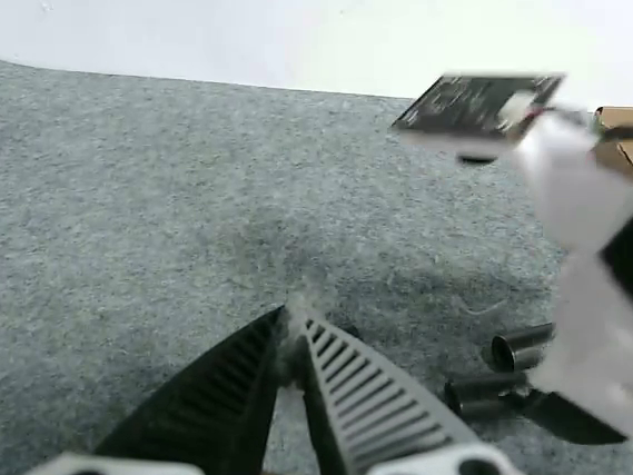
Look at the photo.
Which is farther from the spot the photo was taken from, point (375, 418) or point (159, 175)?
Point (159, 175)
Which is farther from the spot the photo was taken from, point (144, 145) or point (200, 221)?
Point (144, 145)
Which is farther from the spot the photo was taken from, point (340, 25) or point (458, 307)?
Point (340, 25)
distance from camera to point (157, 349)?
241mm
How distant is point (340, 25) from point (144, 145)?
187mm
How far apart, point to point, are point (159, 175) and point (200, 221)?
63mm
